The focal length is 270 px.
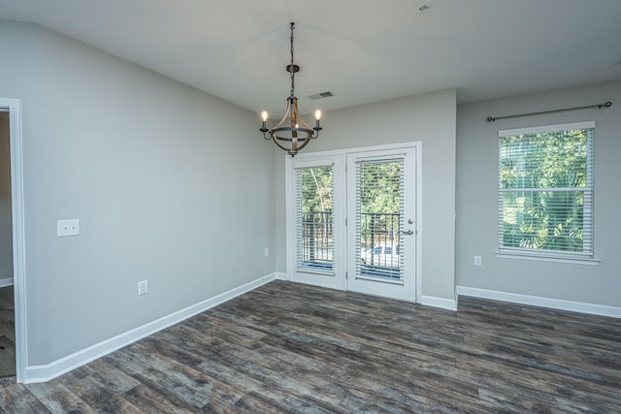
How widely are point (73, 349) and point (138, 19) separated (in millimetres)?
2687

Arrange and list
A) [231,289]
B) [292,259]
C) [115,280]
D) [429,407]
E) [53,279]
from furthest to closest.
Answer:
1. [292,259]
2. [231,289]
3. [115,280]
4. [53,279]
5. [429,407]

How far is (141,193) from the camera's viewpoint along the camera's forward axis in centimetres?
274

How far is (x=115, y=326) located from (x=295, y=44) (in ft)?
10.0

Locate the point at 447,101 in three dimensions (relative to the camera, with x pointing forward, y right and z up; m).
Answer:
(3.35, 1.69, 1.30)

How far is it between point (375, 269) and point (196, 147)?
287cm

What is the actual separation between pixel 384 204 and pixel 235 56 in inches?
99.4

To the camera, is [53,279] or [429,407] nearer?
[429,407]

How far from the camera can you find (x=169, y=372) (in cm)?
217

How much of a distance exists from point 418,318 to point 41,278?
3.55 metres

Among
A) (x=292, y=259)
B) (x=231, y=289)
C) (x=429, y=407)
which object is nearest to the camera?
(x=429, y=407)

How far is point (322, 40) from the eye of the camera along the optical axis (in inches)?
91.3

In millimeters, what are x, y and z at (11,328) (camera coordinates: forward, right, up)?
(2816, -3098, -1255)

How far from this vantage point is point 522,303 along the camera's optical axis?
3.59 meters

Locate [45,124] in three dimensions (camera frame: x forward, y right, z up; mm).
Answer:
(2096, -2044, 635)

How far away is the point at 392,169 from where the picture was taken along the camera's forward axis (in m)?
3.71

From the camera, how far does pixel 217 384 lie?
204 centimetres

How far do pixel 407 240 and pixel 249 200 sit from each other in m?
2.33

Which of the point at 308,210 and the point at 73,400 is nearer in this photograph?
the point at 73,400

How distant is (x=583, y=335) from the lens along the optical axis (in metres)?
2.75

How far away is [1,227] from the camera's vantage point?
4.25 m

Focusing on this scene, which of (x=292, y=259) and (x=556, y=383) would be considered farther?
(x=292, y=259)

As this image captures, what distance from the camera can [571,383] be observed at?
6.68ft
